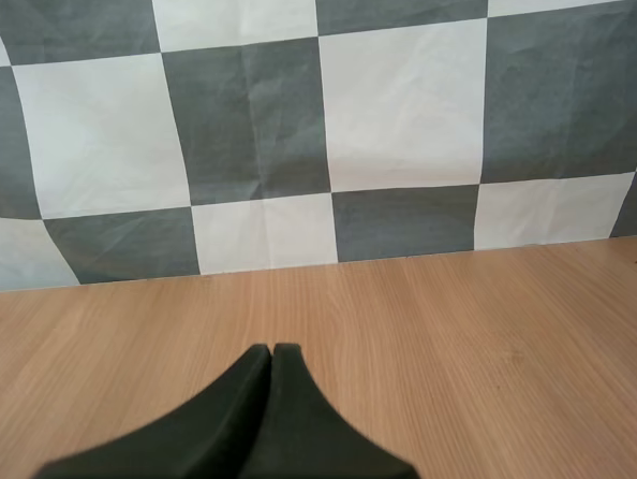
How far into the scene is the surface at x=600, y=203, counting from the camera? 44 cm.
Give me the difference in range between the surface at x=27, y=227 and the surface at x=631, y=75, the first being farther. 8 cm.
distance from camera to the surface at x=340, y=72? 41 cm.
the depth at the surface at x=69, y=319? 41 cm.
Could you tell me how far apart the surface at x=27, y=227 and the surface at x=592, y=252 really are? 62 cm.
